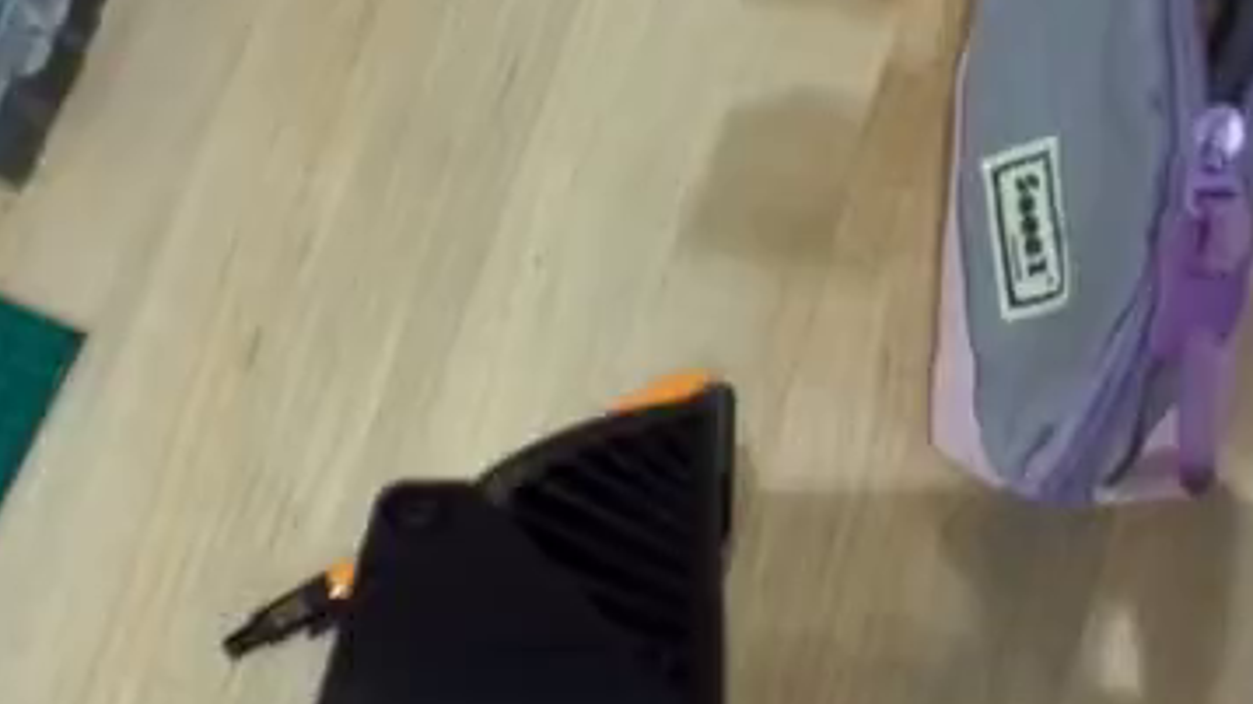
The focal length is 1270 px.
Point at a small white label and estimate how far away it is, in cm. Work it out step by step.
Position in the image: (1020, 173)
Edge pixels: (1020, 143), (1034, 314)
Size in pixels = sqrt((1034 - 1020)^2 + (314 - 143)^2) = 172 px
True size: about 3.9 cm
Depth = focal length * true size / size in pixels = 1270 * 3.9 / 172 = 28.8 cm
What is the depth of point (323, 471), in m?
0.350
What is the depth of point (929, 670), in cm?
32.8
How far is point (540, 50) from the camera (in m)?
0.370
